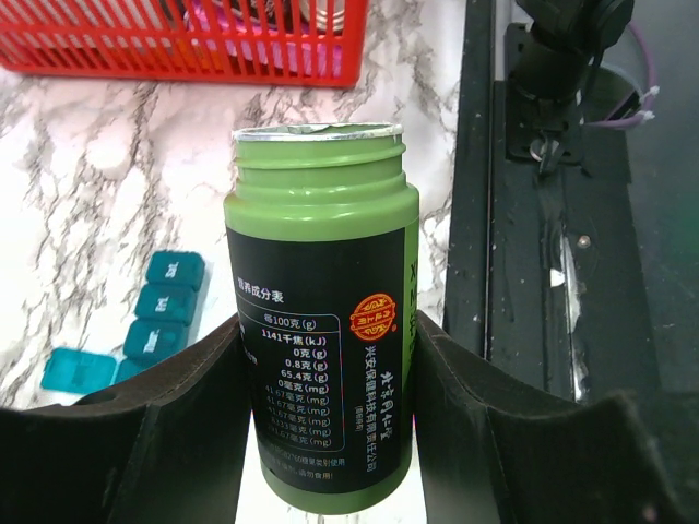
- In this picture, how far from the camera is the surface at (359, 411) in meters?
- 0.107 m
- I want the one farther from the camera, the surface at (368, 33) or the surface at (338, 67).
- the surface at (368, 33)
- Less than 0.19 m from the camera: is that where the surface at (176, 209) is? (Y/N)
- N
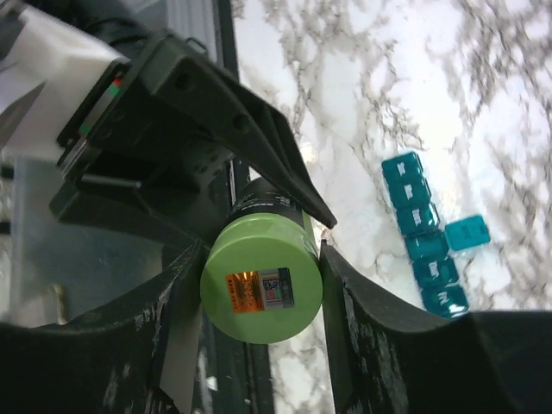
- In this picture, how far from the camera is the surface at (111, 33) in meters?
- 0.180 m
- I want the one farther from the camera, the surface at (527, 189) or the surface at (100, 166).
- the surface at (527, 189)
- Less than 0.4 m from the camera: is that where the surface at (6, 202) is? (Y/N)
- N
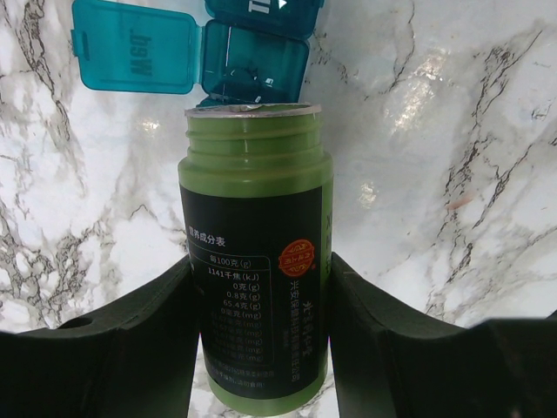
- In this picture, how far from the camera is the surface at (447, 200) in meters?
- 0.169 m
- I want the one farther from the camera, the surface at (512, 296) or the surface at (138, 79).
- the surface at (512, 296)
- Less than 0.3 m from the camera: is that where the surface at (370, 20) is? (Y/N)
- Y
